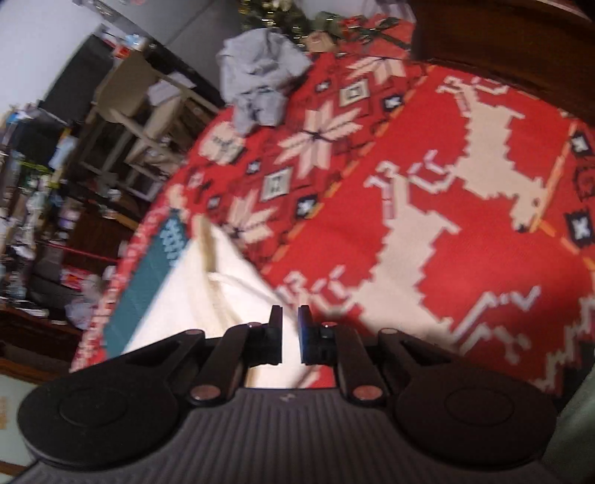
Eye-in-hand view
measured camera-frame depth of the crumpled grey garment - 0.305 meters
